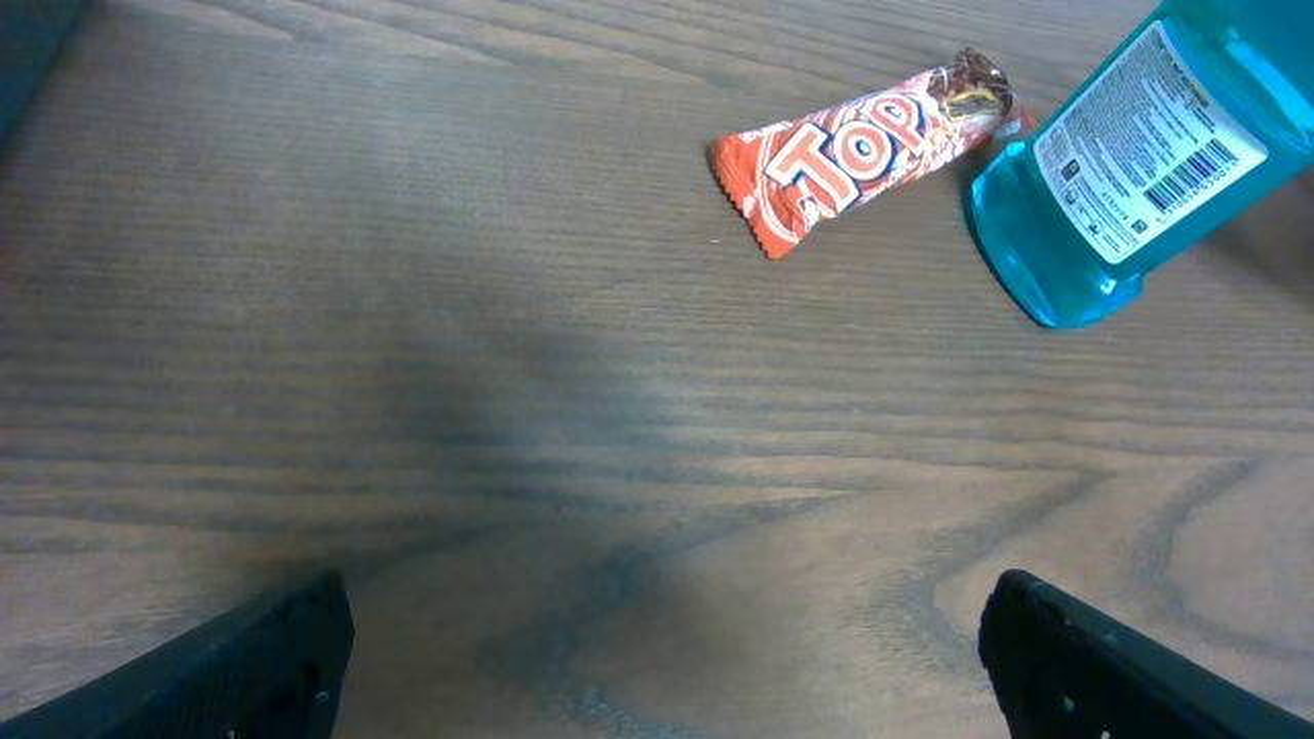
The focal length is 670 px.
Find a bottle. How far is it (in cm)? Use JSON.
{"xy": [1179, 134], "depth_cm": 20.7}
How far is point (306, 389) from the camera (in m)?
0.184
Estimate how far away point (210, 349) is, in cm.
18.2
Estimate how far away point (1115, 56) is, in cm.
22.5
